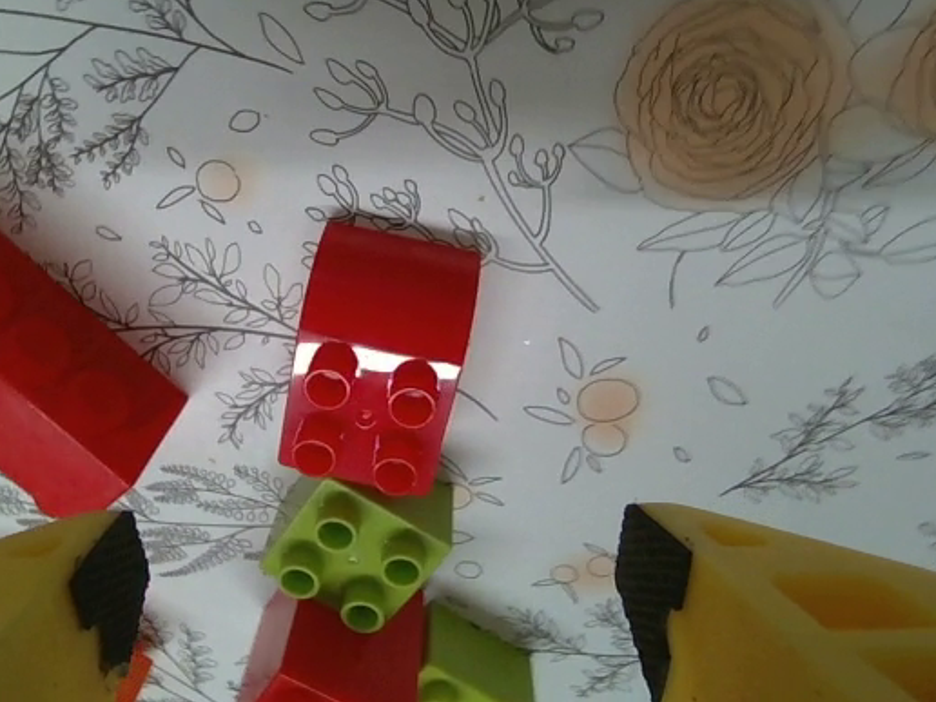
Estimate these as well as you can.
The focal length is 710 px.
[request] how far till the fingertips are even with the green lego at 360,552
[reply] approx. 41 mm
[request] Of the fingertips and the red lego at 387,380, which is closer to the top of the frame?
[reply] the red lego at 387,380
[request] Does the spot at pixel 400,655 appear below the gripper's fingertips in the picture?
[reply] yes
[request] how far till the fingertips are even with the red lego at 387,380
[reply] approx. 42 mm
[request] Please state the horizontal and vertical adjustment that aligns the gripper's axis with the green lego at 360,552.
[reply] left: 4 mm; down: 46 mm
